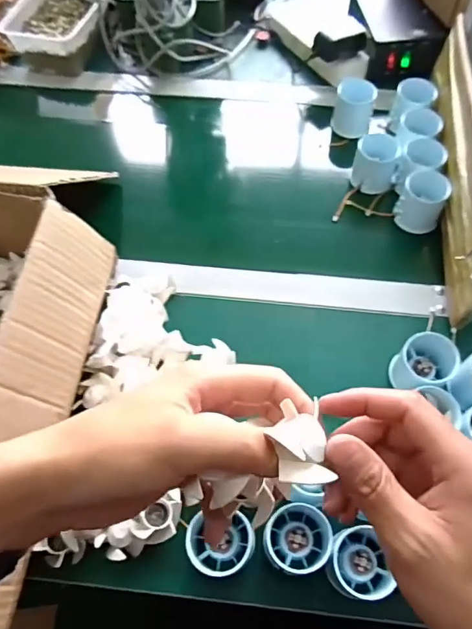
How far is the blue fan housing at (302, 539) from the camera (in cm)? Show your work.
Edge pixels: (297, 502), (298, 576)
Real size ~ 6.2 cm
Apparent size = sqrt((298 - 297)**2 + (576 - 502)**2) = 74 px
Focal length ~ 460 px
Distance = focal length * real size / apparent size = 460 * 6.2 / 74 = 38.5 cm
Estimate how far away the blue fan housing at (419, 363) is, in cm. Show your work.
Edge pixels: (390, 362), (460, 362)
Real size ~ 6.9 cm
Apparent size = 460 - 390 = 70 px
Distance = focal length * real size / apparent size = 460 * 6.9 / 70 = 45.3 cm
